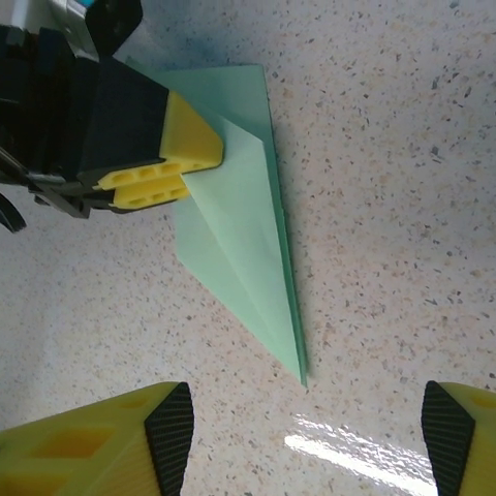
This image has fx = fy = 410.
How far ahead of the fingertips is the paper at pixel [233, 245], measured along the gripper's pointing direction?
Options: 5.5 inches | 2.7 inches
5.5 inches
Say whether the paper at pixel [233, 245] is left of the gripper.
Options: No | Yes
Yes
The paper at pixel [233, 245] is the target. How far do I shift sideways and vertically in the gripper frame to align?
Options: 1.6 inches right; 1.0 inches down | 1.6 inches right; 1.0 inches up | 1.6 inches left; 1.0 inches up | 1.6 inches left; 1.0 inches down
1.6 inches left; 1.0 inches down
